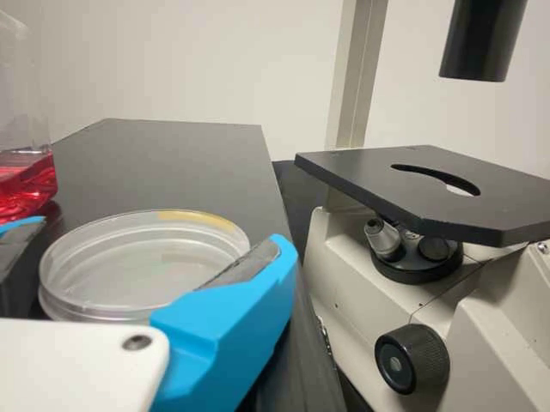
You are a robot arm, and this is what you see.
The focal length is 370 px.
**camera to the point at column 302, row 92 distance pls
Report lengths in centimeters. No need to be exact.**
99 centimeters

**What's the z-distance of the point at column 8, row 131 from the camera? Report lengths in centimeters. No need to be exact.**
23 centimeters

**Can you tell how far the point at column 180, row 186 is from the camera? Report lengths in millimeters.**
325 millimeters

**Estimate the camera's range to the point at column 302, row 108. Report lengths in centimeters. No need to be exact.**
100 centimeters

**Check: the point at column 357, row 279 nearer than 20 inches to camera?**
yes

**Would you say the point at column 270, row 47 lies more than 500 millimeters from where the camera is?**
yes

